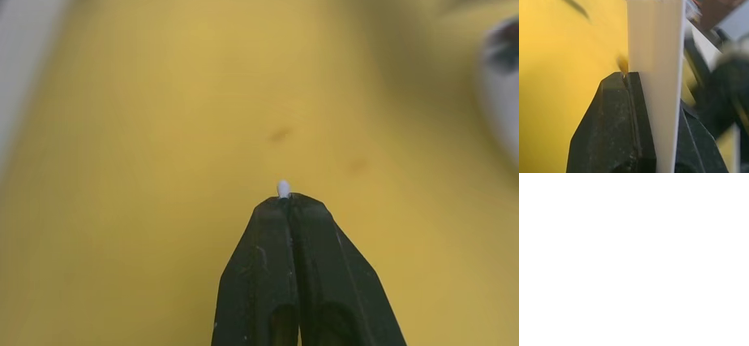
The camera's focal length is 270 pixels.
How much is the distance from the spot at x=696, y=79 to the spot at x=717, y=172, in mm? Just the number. 177
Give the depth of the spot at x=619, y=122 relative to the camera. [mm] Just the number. 67
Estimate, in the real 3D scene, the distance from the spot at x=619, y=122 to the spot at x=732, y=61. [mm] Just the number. 173
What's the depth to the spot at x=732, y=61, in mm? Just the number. 218
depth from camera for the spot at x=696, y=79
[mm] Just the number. 236
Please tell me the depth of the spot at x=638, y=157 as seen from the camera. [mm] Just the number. 60
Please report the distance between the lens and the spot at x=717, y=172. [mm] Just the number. 64
